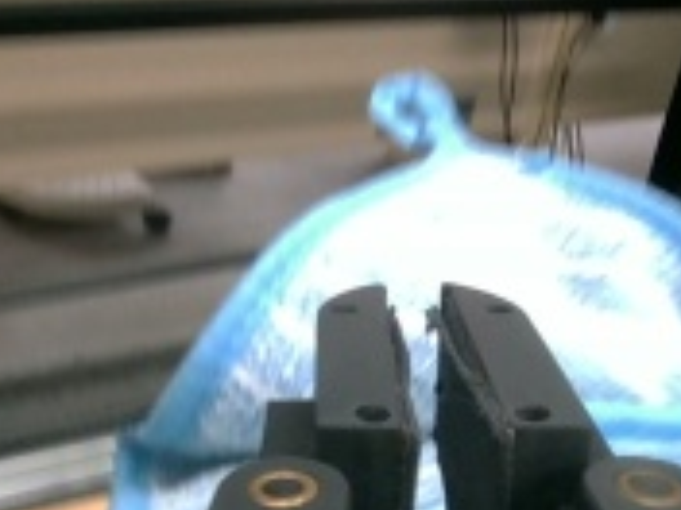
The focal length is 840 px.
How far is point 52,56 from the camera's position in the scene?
4.216 feet

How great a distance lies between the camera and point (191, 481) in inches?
6.36

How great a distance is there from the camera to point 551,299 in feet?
0.499

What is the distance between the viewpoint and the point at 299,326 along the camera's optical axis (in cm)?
15.5

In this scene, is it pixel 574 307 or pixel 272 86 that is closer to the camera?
pixel 574 307

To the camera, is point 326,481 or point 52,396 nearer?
point 326,481

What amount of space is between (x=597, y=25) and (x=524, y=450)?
5.736ft

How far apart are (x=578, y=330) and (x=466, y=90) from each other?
154.8cm

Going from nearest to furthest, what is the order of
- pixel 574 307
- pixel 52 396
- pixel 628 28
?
1. pixel 574 307
2. pixel 52 396
3. pixel 628 28

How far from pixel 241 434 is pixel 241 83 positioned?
133.9 cm

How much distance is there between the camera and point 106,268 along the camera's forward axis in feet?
5.682

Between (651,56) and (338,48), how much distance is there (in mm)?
732

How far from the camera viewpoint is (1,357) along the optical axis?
4.790 feet

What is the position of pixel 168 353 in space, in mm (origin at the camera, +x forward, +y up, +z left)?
(1523, -182, 316)

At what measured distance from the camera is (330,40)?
1.482m

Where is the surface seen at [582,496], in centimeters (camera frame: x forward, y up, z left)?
(7.1, -2.1, -2.1)

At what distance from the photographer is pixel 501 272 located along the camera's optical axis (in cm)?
15.5

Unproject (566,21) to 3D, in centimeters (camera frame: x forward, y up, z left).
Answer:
(165.2, 44.9, -43.5)

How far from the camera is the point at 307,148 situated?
157.3 centimetres

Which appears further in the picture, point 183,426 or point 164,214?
point 164,214

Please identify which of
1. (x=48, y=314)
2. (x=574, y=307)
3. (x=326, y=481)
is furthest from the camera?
(x=48, y=314)

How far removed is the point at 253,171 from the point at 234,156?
2.138ft
